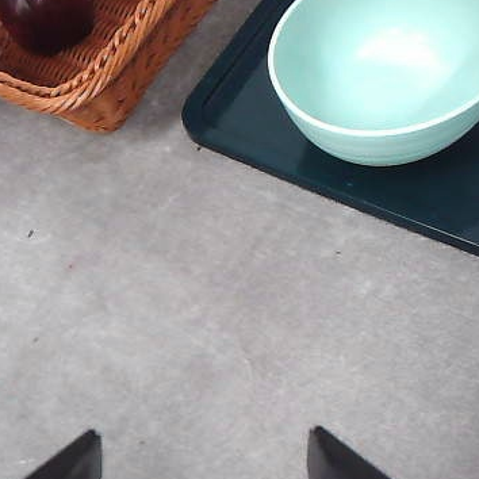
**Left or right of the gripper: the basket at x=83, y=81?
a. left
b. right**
a. left

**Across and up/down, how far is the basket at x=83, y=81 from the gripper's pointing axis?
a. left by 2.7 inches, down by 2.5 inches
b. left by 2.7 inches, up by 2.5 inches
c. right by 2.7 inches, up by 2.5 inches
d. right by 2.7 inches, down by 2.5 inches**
b. left by 2.7 inches, up by 2.5 inches

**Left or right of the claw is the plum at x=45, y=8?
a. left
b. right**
a. left

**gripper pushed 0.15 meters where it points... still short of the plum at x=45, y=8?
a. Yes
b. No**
a. Yes

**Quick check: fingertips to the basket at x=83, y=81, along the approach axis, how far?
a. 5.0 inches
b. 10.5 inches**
b. 10.5 inches

